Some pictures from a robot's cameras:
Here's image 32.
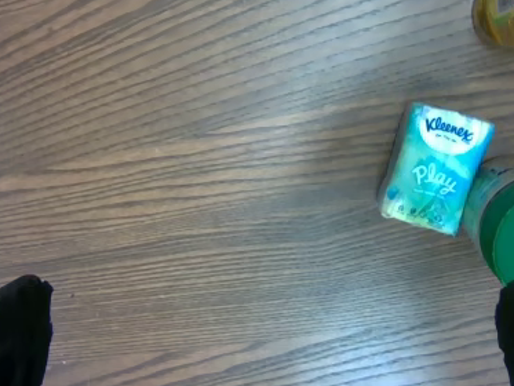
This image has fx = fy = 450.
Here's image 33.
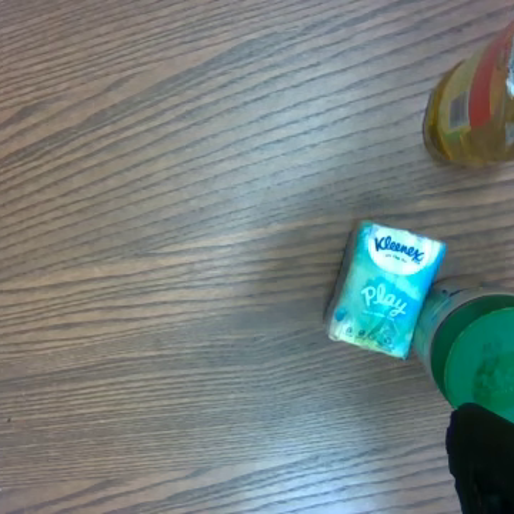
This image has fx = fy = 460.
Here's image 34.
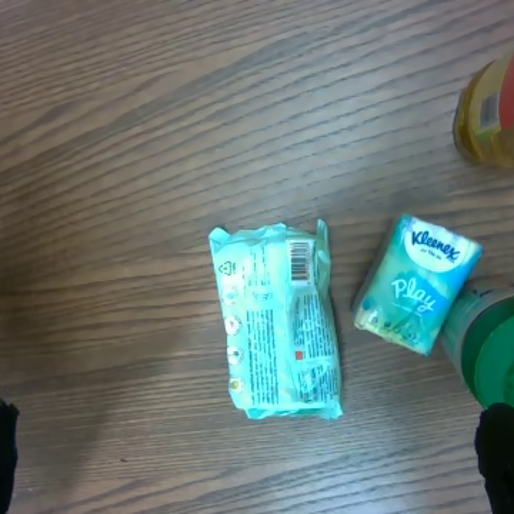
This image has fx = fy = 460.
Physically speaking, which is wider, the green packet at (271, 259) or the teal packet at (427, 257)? green packet
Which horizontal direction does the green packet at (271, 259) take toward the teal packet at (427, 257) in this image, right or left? right
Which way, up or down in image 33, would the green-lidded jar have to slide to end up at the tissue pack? up
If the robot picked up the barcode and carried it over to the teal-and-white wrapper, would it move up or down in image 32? down
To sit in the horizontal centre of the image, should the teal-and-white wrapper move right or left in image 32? left
